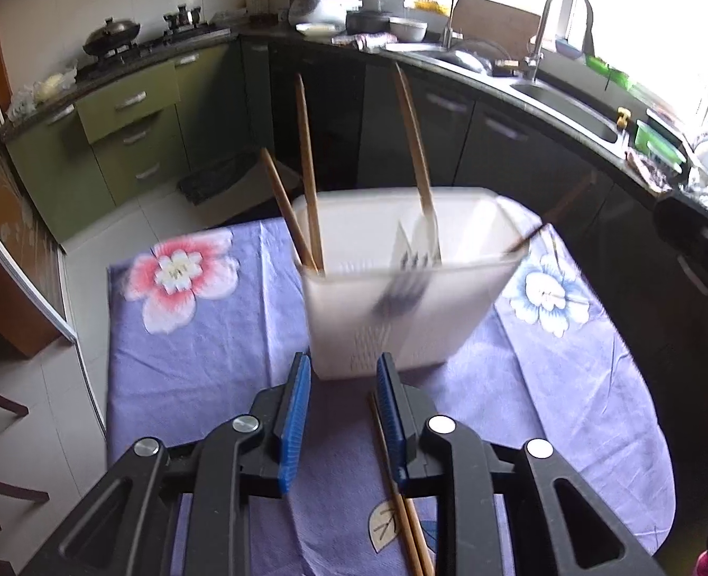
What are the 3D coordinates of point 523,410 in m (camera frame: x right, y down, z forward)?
(0.173, 0.123, 0.282)

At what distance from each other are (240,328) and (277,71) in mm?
1375

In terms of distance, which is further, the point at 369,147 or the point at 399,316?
the point at 369,147

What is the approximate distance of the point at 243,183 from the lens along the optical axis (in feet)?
5.474

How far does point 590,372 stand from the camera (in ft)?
1.008

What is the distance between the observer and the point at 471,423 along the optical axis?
0.274m

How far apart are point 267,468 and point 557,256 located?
484mm

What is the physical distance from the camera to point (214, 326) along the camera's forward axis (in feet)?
1.047

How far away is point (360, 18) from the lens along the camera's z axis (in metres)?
0.976

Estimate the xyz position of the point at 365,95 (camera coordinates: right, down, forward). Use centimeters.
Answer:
(4.3, -65.7, 97.7)

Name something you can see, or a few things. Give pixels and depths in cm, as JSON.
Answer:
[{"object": "white utensil holder", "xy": [400, 281], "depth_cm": 17.7}, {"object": "loose floral tablecloth", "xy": [197, 360], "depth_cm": 29.4}]

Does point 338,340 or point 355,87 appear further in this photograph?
point 355,87

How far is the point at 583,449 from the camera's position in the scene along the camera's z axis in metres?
0.251

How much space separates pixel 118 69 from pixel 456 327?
1646 millimetres

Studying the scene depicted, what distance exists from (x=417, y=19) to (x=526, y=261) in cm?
141.3

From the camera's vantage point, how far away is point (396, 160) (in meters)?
1.062

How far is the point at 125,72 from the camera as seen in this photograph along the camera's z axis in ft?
3.083

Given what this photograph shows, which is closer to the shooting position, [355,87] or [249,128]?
[355,87]
